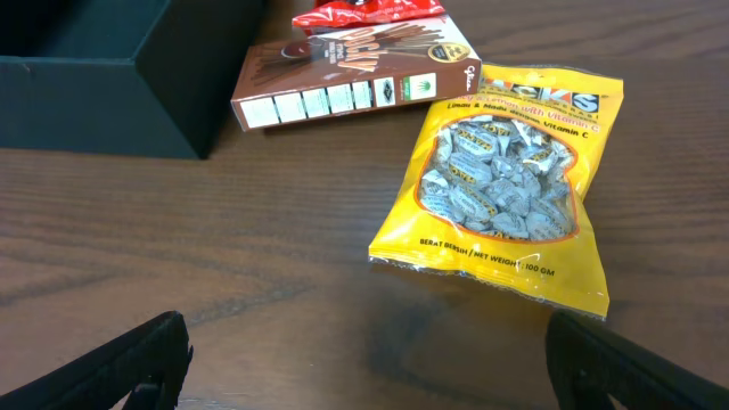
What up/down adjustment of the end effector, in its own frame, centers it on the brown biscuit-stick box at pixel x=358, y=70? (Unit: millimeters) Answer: 52 mm up
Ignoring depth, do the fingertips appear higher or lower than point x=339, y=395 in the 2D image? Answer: higher
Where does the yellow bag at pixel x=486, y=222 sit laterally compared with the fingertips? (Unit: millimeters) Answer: 60 mm right
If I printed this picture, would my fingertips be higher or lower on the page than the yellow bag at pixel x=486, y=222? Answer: lower
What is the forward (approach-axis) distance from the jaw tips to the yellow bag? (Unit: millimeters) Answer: 87 mm
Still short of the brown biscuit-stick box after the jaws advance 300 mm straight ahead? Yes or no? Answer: no
